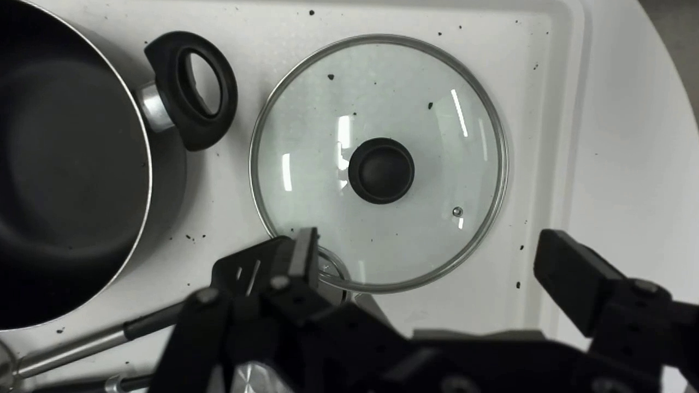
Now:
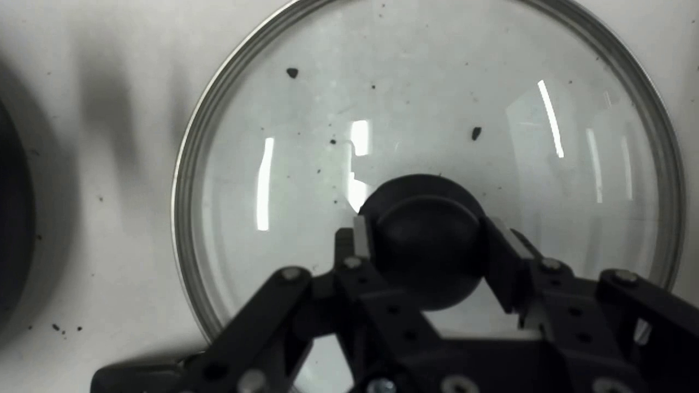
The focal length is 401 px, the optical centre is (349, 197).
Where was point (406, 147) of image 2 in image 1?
[394, 115]
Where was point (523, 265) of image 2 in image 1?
on the gripper
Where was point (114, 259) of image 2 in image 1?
[226, 191]
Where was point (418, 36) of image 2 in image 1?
[398, 56]
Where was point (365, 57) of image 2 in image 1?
[370, 68]
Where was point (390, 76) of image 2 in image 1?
[384, 77]
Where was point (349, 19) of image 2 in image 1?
[361, 48]
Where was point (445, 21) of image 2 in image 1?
[411, 48]
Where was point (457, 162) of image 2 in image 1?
[421, 122]
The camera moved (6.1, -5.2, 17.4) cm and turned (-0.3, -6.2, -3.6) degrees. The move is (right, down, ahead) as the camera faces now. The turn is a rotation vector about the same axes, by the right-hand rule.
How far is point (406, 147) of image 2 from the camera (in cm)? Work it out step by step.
Same point in image 1: (394, 115)
Lens distortion: small
Without the rotation = (394, 115) rotated by (0.3, 6.2, 3.6) degrees = (444, 116)
Shift in x = 444 - 406 = 38 px
Pixels from centre = 444 - 349 = 95 px
Depth = (focal length * move right - pixels from centre * move ahead) / shift = (401 * 6.1 - 95 * 17.4) / 38 = (2446.1 - 1653) / 38 = 793.1 / 38 = 20.9 cm
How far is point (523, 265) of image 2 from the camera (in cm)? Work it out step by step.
Same point in image 1: it moves with the camera, so can't triangulate
Depth by eye ≈ 13.1 cm
